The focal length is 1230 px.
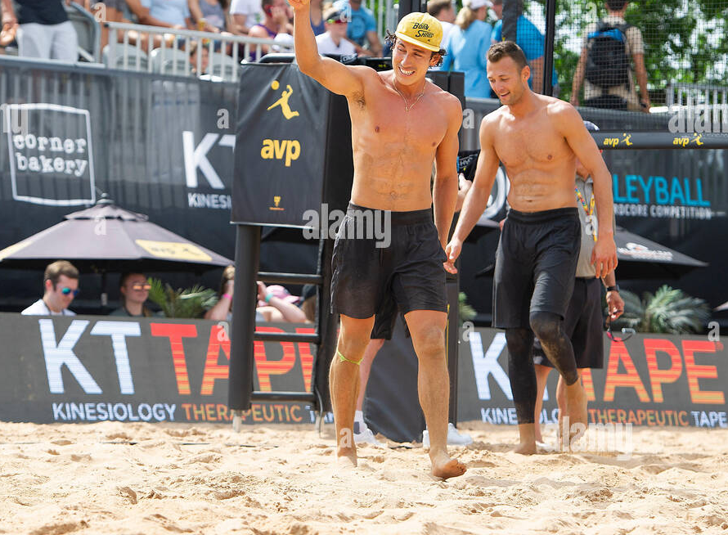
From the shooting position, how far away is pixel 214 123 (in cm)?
1172

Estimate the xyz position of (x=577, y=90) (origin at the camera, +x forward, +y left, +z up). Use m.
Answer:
(9.00, -1.55, 1.29)

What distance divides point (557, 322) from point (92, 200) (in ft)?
18.3

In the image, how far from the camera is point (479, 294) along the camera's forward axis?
13.5 meters

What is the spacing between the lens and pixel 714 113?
845 centimetres

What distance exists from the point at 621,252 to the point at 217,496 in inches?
328

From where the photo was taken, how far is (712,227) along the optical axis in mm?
14456

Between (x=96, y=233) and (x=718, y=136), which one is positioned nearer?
(x=718, y=136)

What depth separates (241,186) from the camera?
25.0 feet

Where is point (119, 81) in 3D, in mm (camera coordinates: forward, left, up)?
(11364, 2267, 1722)

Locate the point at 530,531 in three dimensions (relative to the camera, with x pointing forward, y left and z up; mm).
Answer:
(4566, -615, -975)

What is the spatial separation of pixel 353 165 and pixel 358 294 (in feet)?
3.82

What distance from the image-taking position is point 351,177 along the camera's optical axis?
7.54 m

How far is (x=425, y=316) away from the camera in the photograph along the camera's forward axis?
239 inches

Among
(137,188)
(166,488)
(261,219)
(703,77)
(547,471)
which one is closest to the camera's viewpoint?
(166,488)

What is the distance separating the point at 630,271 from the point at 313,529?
9.42 m

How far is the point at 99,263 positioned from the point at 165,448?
3780mm

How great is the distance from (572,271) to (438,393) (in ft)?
4.97

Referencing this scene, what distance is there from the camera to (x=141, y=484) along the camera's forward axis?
5.33m

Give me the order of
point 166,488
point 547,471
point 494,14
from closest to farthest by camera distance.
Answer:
1. point 166,488
2. point 547,471
3. point 494,14

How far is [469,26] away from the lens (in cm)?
1323

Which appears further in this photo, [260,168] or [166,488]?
[260,168]
